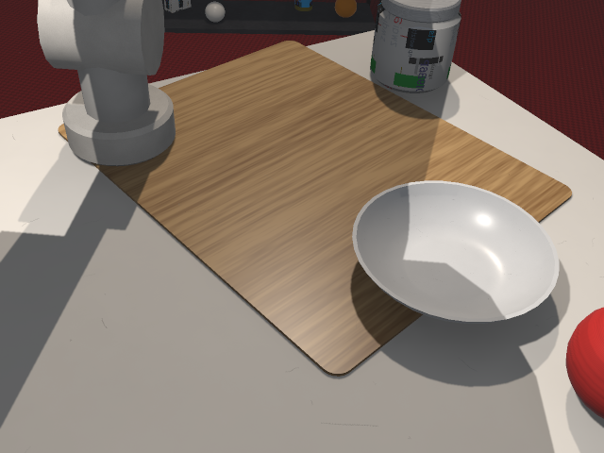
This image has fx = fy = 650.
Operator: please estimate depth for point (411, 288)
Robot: 479 millimeters
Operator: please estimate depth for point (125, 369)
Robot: 423 millimeters
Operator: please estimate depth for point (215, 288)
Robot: 479 millimeters
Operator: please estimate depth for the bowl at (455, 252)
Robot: 510 millimeters
